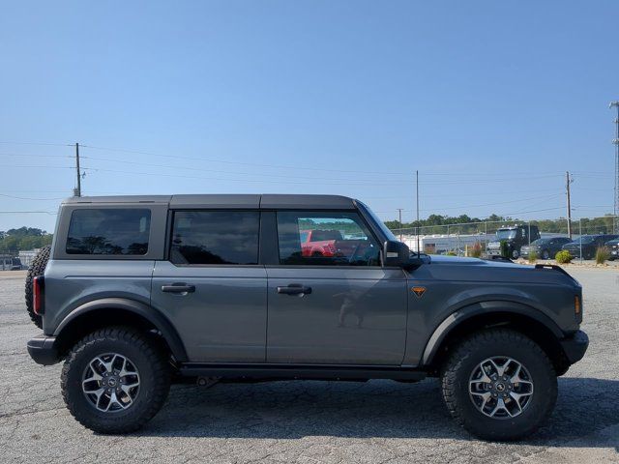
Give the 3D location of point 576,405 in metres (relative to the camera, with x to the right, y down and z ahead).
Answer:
(2.57, 1.67, 5.35)

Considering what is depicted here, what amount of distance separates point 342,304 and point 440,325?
0.81m

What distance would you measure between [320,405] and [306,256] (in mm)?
1644

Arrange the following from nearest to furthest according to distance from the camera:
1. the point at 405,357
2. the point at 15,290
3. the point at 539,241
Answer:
the point at 405,357
the point at 15,290
the point at 539,241

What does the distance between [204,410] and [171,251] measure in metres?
1.63

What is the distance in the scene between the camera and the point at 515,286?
4570 mm

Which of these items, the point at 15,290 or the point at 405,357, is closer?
the point at 405,357

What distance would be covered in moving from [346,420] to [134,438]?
71.5 inches

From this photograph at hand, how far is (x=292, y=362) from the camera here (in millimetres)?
4652

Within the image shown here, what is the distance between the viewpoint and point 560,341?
453 centimetres

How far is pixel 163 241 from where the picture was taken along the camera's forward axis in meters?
4.84

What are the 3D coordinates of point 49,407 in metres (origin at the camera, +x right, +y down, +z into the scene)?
(-2.52, 1.70, 5.39)

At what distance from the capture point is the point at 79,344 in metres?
4.71

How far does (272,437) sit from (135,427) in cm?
114

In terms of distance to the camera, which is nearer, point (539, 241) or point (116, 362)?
point (116, 362)

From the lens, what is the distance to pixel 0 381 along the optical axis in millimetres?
6293

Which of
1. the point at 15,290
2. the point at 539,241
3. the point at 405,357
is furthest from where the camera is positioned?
the point at 539,241

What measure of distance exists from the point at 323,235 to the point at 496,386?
6.14 feet

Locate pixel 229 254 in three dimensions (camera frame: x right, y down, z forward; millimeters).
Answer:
(-687, 196, 4793)

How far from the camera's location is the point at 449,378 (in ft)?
14.8

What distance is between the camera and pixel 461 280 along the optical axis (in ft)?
15.1

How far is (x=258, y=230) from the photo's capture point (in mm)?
4824

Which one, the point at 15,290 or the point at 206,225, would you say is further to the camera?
the point at 15,290
